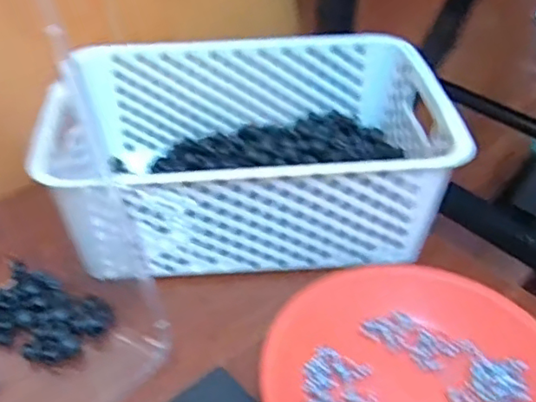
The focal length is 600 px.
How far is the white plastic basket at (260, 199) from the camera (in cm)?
51.3
